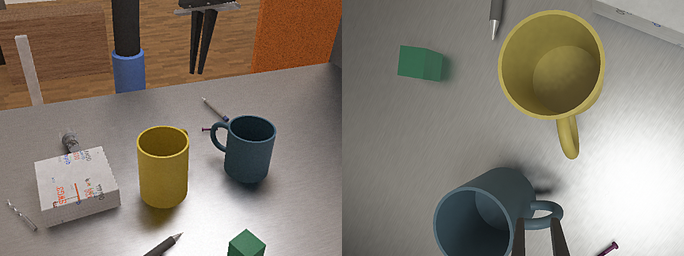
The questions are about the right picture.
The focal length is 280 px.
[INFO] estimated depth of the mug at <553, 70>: 29.0 centimeters
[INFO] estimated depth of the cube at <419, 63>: 30.5 centimeters
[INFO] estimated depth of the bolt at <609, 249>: 28.2 centimeters
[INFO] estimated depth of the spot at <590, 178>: 28.9 centimeters
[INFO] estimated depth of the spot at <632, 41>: 26.8 centimeters
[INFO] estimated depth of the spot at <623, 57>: 27.1 centimeters
